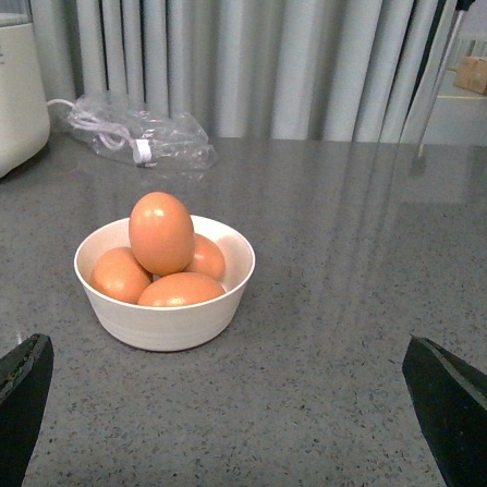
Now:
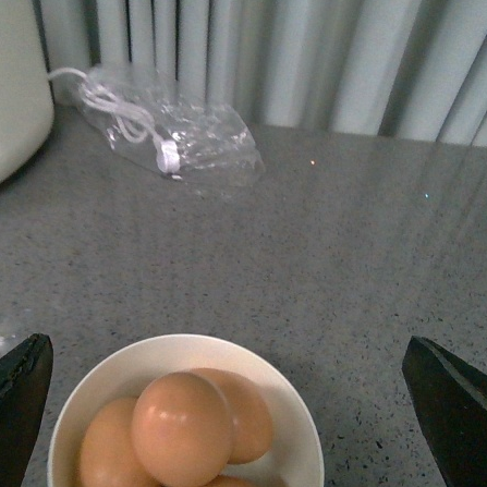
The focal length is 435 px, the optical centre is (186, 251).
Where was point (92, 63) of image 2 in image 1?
[77, 96]
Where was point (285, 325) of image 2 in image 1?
hidden
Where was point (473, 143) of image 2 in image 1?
[380, 140]
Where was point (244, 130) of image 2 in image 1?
[200, 129]
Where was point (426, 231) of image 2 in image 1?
[341, 188]
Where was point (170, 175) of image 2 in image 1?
[144, 164]
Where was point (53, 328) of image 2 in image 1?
[63, 245]
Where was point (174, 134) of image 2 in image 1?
[146, 131]
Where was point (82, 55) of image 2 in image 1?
[69, 91]
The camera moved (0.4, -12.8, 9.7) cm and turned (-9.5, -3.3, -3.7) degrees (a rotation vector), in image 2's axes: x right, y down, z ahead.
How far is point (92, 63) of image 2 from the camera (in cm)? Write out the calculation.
Same point in image 1: (77, 96)
Lens distortion: small
Without the rotation = (77, 96) rotated by (9.5, 3.3, 3.7) degrees = (109, 5)
Parallax in y = 5 - 63 = -58 px
Pixels from centre = 5 - 251 = -246 px
Depth = (focal length * move down - pixels from centre * move ahead) / parallax = (435 * (-12.8) - (-246) * 9.7) / (-58) = (-5568 - (-2386.2)) / (-58) = -3181.8 / (-58) = 54.9 cm
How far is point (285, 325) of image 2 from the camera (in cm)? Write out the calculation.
Same point in image 1: hidden, so can't triangulate
Depth ~ 30.0 cm
